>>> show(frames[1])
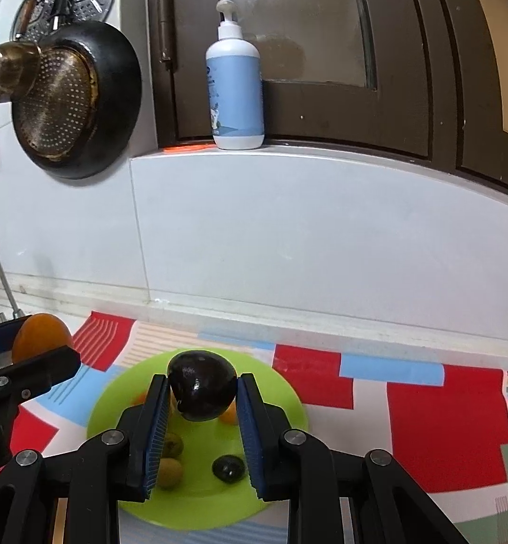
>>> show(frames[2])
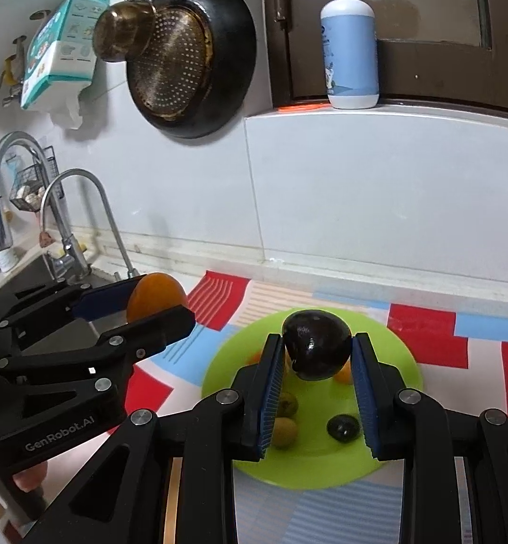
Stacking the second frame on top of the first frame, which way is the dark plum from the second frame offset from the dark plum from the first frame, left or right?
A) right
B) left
A) right

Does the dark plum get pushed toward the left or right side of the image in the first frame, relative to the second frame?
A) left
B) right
A) left

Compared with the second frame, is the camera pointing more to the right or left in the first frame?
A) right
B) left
A) right

